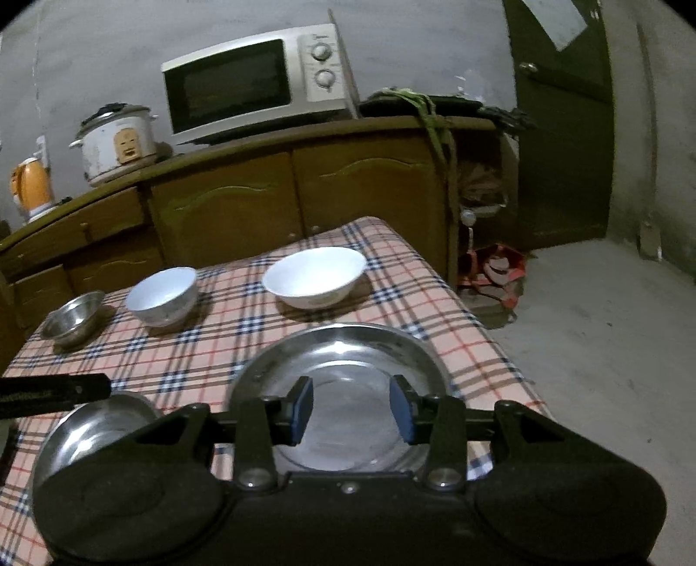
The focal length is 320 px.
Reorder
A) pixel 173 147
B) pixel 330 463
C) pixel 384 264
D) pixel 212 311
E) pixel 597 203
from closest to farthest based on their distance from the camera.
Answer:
pixel 330 463 < pixel 212 311 < pixel 384 264 < pixel 173 147 < pixel 597 203

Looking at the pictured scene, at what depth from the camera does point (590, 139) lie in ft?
3.991

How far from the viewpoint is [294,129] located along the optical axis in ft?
2.120

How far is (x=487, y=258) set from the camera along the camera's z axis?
1.050m

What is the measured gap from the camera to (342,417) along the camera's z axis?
28.9 centimetres

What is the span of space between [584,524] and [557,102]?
1753mm

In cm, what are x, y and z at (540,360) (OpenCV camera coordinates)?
(59.4, 16.8, 87.3)

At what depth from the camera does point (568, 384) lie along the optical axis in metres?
0.771

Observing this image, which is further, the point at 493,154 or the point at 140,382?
the point at 493,154

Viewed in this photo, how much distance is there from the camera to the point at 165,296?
483 mm

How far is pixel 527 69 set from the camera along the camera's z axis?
3.215 ft

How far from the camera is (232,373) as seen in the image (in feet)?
1.179

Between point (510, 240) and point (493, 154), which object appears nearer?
point (493, 154)

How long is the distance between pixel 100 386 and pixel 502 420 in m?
0.211

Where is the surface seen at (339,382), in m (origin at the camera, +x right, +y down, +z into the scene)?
(-0.009, 0.078, 0.327)

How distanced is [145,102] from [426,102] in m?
1.040

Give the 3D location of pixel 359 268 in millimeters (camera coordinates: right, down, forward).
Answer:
(15, -52, 447)

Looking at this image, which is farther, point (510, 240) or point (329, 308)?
point (510, 240)

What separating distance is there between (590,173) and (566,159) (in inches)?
9.38

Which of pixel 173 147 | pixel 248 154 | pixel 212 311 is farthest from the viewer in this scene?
pixel 173 147

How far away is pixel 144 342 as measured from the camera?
0.429 meters

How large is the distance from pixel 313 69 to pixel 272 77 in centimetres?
10.0

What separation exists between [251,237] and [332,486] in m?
0.763
